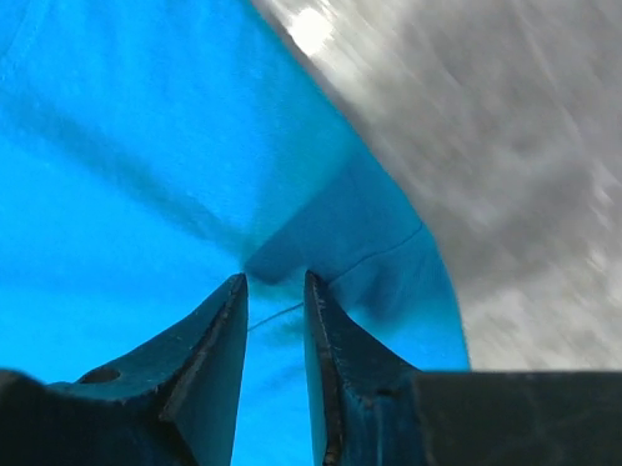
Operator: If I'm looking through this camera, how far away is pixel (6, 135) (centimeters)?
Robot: Approximately 15 centimetres.
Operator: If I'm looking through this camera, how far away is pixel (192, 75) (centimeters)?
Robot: Approximately 13 centimetres.
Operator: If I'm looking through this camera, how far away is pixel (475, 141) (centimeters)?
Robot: Approximately 11 centimetres.
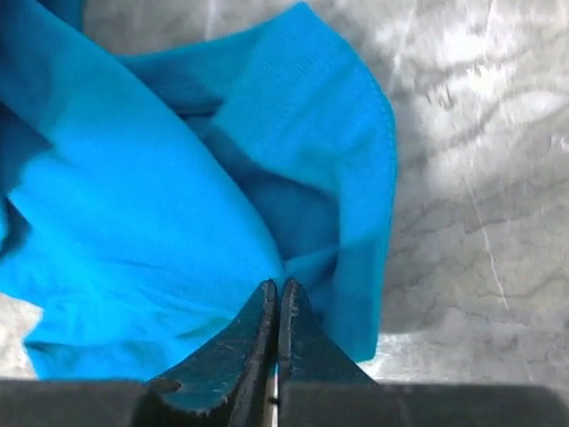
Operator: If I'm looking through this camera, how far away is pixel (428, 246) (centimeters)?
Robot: Approximately 15 centimetres.
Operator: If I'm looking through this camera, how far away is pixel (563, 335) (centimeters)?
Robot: Approximately 13 centimetres.
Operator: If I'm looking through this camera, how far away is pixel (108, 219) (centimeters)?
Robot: Approximately 18 centimetres.
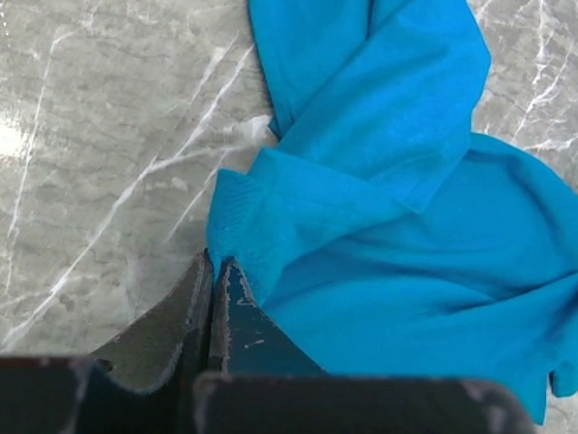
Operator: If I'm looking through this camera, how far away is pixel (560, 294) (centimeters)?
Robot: Approximately 38 centimetres.
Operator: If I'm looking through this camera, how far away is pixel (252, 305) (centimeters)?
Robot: Approximately 11 centimetres.
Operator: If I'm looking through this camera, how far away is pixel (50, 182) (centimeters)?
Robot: Approximately 24 centimetres.
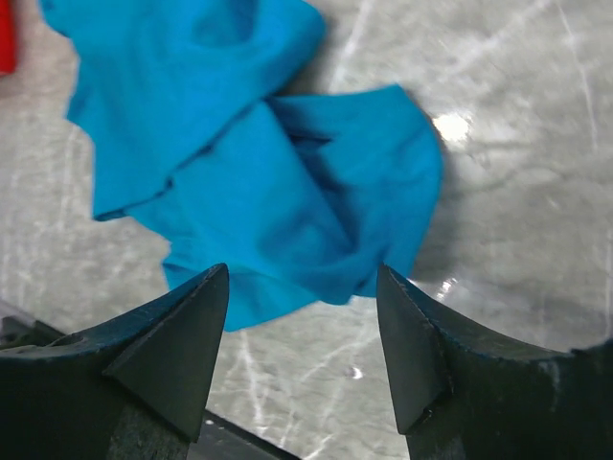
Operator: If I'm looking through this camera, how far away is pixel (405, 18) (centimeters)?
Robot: Approximately 19 centimetres.
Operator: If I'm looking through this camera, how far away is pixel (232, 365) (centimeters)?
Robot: Approximately 28 centimetres.
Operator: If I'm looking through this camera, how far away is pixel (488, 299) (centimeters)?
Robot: Approximately 18 centimetres.
